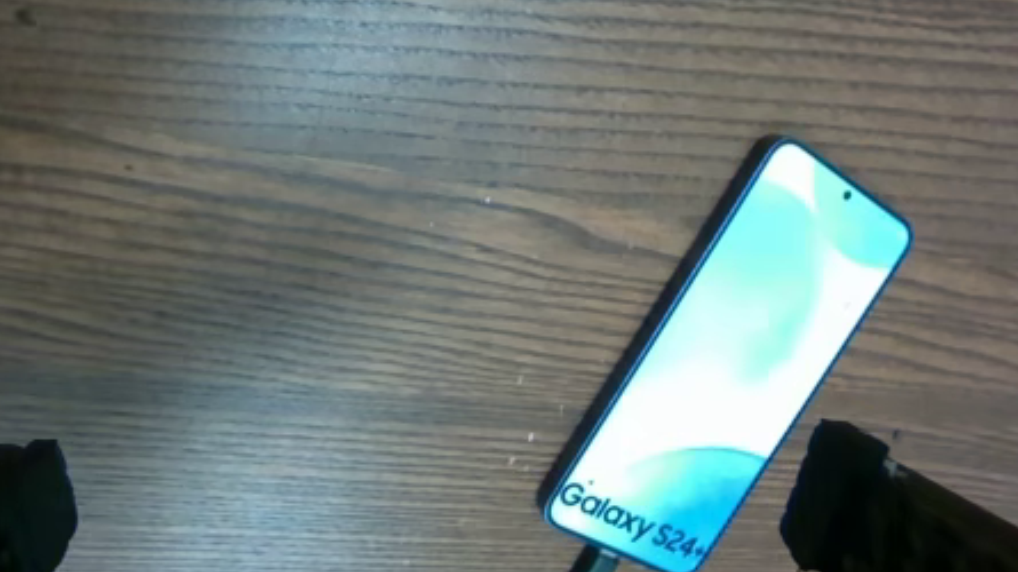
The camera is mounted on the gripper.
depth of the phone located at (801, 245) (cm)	25.6
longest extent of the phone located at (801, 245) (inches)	6.1
